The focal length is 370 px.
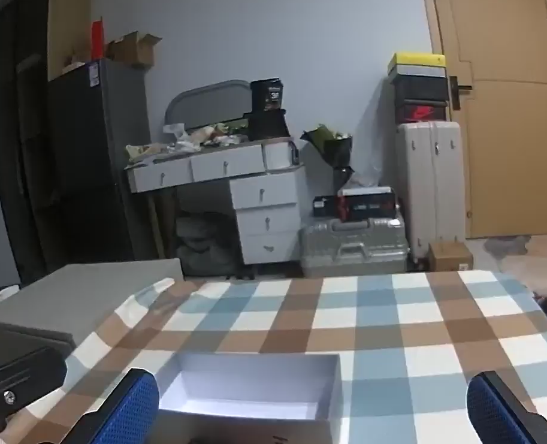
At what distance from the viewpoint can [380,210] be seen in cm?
153.2

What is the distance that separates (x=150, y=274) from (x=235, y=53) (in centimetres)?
184.9

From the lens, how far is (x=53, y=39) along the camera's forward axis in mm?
1991

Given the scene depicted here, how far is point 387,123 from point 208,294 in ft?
5.769

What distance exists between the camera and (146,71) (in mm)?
2323

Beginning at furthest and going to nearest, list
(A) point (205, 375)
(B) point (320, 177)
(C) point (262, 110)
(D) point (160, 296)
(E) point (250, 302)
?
(B) point (320, 177)
(C) point (262, 110)
(D) point (160, 296)
(E) point (250, 302)
(A) point (205, 375)

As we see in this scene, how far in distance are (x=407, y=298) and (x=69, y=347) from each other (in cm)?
55.4

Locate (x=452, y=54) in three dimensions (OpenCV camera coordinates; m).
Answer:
(1.038, -1.055, 1.892)

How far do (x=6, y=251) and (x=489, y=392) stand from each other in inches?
128.74

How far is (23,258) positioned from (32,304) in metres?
2.323

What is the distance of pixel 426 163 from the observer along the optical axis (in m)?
1.604

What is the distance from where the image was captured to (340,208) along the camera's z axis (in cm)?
157.5

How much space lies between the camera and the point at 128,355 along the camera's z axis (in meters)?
0.506

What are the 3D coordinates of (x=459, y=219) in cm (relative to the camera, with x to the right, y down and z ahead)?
(89.4, -3.1, 162.7)

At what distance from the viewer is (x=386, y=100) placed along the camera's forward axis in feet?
6.730

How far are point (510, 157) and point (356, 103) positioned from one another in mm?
1023

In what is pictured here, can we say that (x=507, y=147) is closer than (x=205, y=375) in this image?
No

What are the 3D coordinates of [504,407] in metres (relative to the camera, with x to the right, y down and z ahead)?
(0.060, 0.048, 0.074)

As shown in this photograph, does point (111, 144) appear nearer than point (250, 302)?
No

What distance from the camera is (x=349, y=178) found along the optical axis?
1902 mm

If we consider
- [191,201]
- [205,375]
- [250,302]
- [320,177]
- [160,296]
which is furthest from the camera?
[191,201]

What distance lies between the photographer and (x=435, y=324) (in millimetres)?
460

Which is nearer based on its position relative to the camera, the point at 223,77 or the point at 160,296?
the point at 160,296
